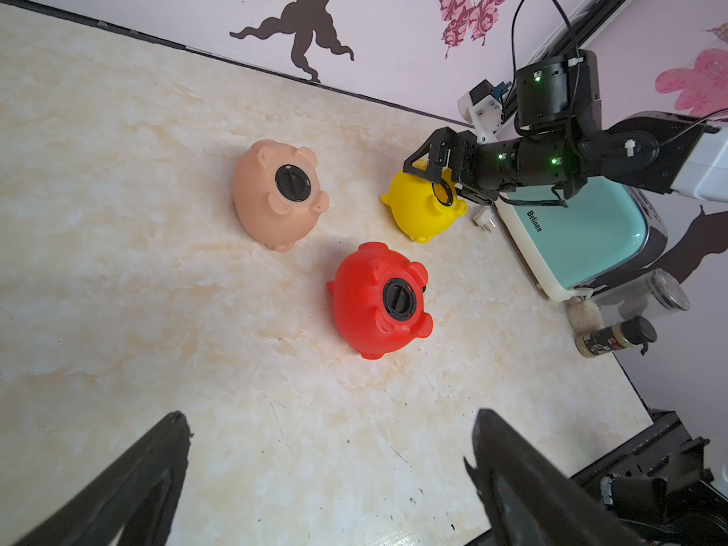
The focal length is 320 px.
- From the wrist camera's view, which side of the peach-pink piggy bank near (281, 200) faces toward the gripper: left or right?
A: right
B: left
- A
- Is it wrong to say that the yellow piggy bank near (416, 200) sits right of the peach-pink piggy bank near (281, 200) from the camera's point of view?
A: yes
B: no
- B
